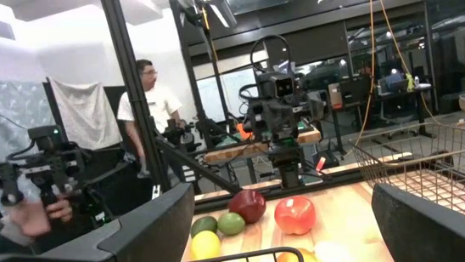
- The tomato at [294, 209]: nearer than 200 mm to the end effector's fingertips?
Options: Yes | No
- No
